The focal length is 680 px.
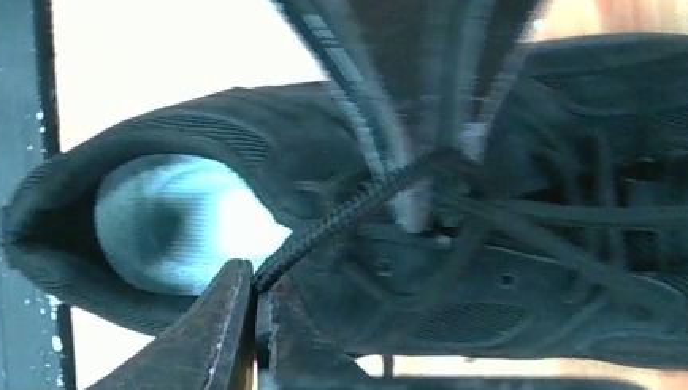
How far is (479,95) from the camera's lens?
12.8cm

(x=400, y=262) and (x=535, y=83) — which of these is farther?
(x=535, y=83)

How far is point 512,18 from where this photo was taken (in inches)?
4.43

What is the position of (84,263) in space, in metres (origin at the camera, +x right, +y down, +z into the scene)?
(-0.079, 0.021, 0.201)

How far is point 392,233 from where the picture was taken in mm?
169

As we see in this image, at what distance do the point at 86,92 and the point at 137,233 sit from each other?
12.1 centimetres

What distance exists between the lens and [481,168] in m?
0.18

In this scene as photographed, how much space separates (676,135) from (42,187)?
0.17m

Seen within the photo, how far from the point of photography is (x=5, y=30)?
358mm

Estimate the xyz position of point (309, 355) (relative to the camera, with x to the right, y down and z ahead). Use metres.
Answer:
(-0.005, 0.022, 0.092)

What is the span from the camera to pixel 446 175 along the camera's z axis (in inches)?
5.80

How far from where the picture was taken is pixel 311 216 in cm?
16.8

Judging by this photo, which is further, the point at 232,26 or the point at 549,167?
the point at 232,26

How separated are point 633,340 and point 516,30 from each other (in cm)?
9.8

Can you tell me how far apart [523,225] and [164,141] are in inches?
4.19

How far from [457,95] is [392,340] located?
0.08 m

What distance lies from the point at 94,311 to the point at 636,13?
0.672 feet

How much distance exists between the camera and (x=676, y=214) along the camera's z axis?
0.552ft

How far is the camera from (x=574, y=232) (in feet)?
0.56

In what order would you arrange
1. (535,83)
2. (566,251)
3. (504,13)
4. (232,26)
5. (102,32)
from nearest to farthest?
(504,13) → (566,251) → (535,83) → (232,26) → (102,32)

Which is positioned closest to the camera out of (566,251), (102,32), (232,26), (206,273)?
(566,251)

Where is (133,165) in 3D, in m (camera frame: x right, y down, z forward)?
(-0.079, -0.011, 0.250)

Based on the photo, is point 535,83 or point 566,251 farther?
point 535,83
